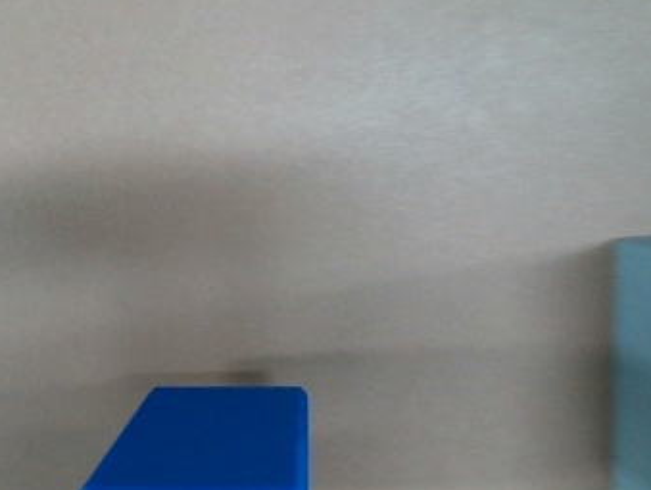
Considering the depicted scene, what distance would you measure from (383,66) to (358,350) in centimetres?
8.8

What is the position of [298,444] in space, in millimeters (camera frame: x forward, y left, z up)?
(166, 6, -46)

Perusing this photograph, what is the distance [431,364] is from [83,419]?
114 mm

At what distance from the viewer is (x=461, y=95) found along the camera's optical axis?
0.765 feet

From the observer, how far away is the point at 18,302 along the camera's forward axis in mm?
226

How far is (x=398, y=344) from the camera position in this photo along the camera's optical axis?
23.9cm

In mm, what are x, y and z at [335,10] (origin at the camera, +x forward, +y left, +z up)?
(228, -2, 69)

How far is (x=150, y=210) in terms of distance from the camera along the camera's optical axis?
0.228 m

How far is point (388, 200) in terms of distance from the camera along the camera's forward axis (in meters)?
0.234

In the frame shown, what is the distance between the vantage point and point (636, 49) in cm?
23.7

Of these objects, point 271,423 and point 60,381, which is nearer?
point 271,423

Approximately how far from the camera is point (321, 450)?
240mm

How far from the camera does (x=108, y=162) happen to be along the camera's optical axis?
22.5 centimetres

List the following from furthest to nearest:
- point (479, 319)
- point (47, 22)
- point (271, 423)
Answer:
point (479, 319) → point (47, 22) → point (271, 423)

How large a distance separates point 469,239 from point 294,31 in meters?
0.083

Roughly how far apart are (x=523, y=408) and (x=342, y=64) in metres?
0.123

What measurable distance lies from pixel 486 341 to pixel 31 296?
0.146 meters

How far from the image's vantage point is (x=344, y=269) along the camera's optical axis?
235mm

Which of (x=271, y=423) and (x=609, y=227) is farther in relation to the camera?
(x=609, y=227)

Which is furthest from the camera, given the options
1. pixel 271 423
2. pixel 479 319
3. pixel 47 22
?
pixel 479 319

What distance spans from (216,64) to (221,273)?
0.207ft

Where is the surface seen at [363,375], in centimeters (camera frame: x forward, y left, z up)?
(23.9, -1.2, -4.2)
